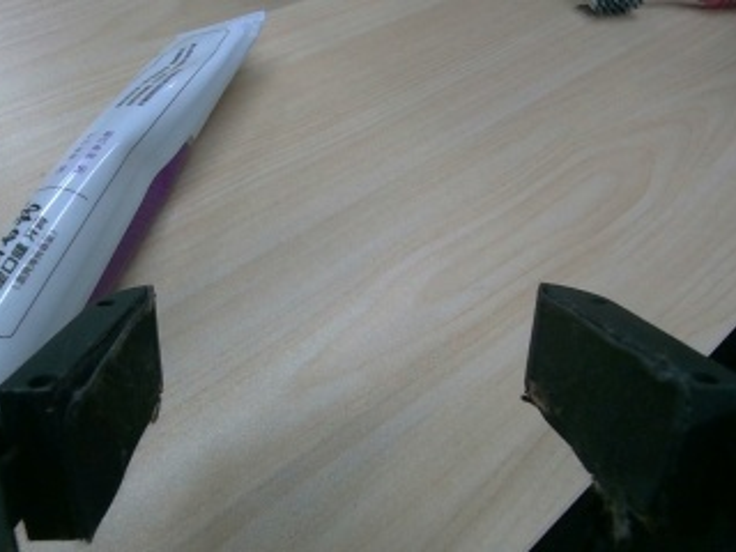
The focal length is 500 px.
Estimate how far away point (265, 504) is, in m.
0.12
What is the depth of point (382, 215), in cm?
17.7
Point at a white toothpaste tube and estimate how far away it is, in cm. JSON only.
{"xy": [49, 270], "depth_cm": 12.5}
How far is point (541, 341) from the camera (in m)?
0.09
